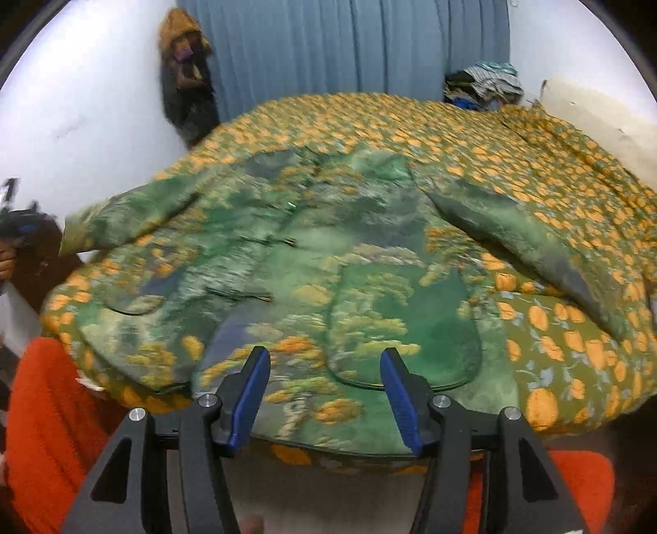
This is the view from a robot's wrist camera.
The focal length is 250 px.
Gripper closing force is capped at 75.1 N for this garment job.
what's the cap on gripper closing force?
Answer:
75.1 N
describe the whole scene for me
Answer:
A garment with a landscape-like print is spread out on a bed with a patterned cover. Two dark gripper jaws with blue tips reach in from the bottom of the frame, with orange-red fabric on either side. Behind the bed are a blue curtain, white walls and a small pile of folded cloth.
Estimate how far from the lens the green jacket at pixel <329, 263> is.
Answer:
0.278 meters.
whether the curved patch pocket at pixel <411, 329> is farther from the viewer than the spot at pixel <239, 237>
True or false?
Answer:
False.
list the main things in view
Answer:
I can see a green printed jacket, a bed with a floral cover, a blue curtain, a pile of folded cloth, dark items hanging on the wall, orange-red fabric and two gripper jaws with blue tips.
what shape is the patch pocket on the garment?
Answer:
It is roughly a rectangle with rounded lower corners.
